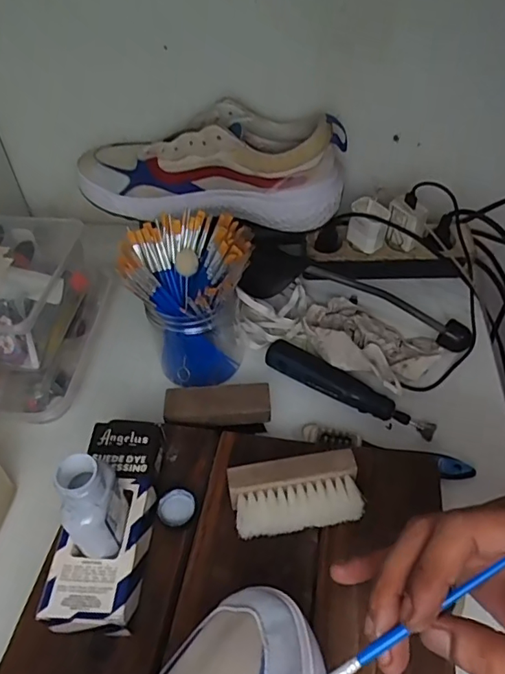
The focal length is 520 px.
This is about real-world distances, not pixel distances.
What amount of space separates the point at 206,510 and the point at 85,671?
12.6 cm

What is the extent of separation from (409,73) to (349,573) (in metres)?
0.43

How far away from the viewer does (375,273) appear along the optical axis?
2.043 feet

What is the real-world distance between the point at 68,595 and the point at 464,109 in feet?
1.79

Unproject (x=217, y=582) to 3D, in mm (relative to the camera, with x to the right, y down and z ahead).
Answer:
(-24, 170, 359)

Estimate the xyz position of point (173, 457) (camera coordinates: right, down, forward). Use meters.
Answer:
(-0.065, 0.100, 0.428)

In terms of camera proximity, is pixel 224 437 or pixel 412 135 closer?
pixel 224 437

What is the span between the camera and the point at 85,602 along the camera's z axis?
1.057 ft

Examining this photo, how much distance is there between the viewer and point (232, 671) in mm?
254

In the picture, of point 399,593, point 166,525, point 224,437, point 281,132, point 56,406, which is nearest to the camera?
point 399,593

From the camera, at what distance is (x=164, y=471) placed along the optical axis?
41.9cm

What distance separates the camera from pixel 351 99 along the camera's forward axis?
0.60 metres

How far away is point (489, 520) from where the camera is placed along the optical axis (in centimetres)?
23.3

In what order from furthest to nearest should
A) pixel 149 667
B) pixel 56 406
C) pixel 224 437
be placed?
1. pixel 56 406
2. pixel 224 437
3. pixel 149 667

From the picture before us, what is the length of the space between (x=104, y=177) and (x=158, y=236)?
0.14 m

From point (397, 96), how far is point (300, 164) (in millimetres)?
123

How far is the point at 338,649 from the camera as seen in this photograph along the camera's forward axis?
32.4 cm

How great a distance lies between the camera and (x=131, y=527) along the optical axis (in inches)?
13.93

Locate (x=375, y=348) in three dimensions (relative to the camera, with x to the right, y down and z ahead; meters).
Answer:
(0.123, 0.011, 0.519)

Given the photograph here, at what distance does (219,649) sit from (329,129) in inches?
18.22

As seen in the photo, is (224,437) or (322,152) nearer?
(224,437)

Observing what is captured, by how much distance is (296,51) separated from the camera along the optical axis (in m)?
0.58
